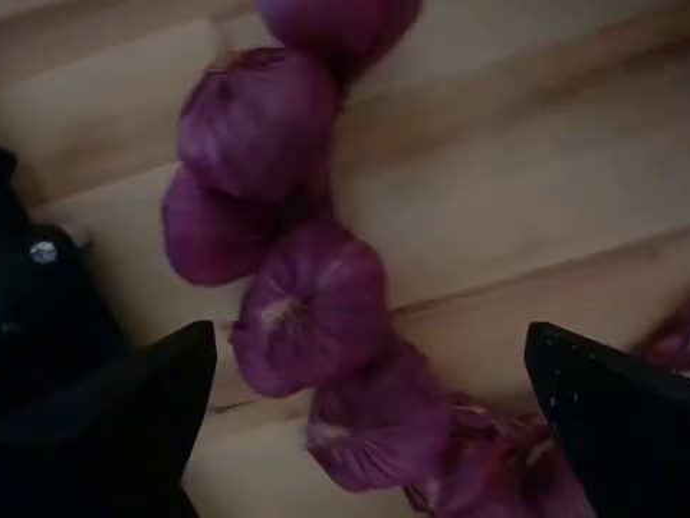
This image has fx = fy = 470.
Please give distance of pixel (x=545, y=274) from pixel (x=137, y=38). Give it in millimetres. A rough figure will do.
roughly 193 mm
From this vantage point, how far off is pixel (x=22, y=334)? Give it in millimetres. A rough figure will do.
roughly 175 mm
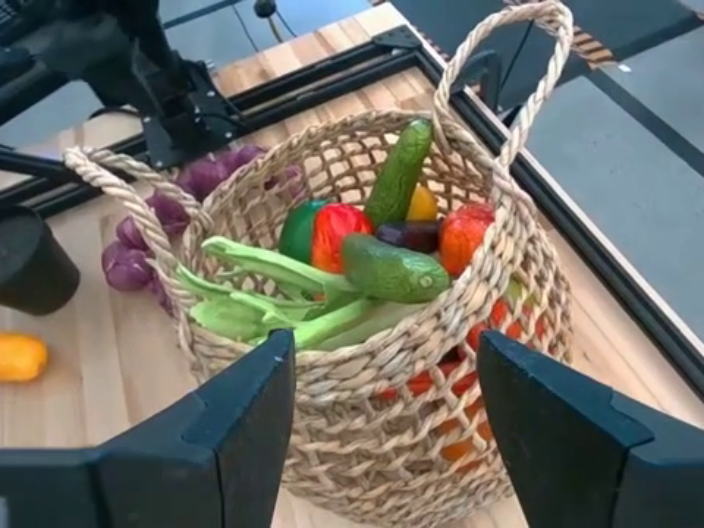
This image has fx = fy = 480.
Please give distance of pixel (x=250, y=38) from pixel (x=132, y=332). Give it in millimetres. A rough figure will do.
roughly 2011 mm
From this vantage point, how far off is pixel (x=11, y=257)? Give it in millimetres. A rough figure will do.
roughly 537 mm
